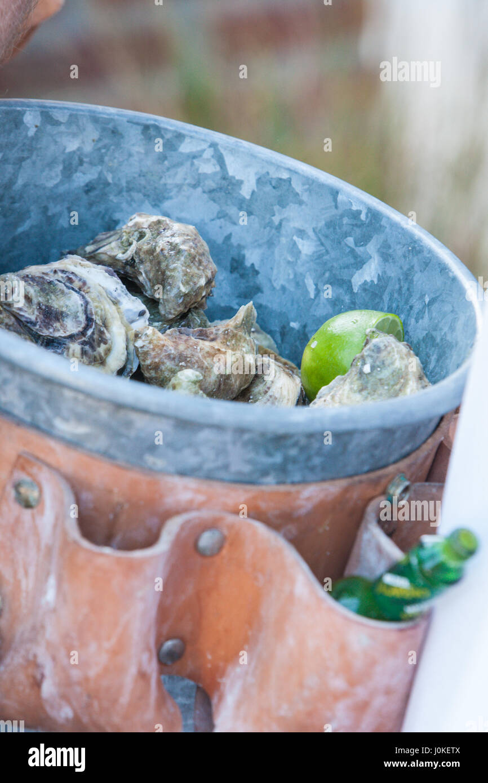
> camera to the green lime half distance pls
58.6 centimeters
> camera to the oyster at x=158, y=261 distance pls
63.1 centimeters
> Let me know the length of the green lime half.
6.5 centimeters
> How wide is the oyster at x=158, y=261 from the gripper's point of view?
4.9 centimeters
